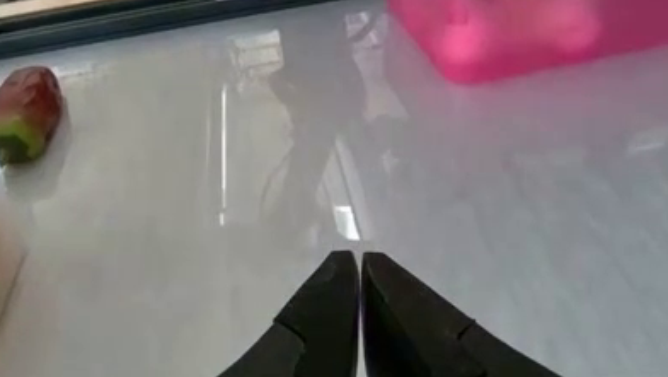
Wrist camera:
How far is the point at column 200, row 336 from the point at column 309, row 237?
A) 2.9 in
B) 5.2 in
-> A)
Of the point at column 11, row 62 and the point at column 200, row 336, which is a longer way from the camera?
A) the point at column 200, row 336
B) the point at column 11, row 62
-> B)
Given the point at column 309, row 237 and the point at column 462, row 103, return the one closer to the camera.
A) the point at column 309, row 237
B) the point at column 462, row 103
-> A)
